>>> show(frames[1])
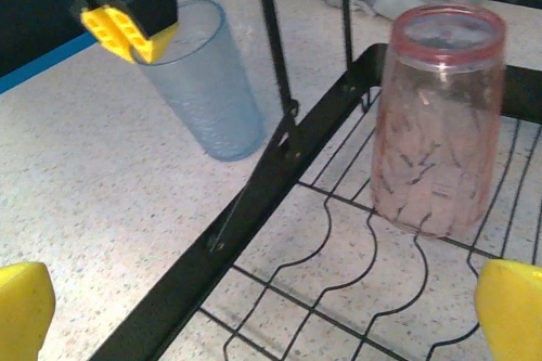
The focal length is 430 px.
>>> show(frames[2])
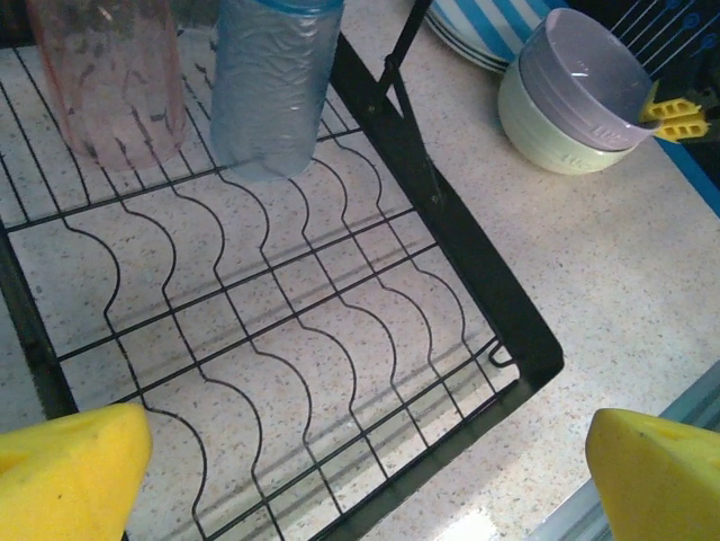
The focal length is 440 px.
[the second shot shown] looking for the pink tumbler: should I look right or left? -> Left
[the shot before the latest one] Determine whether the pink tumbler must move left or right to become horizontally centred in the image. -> Left
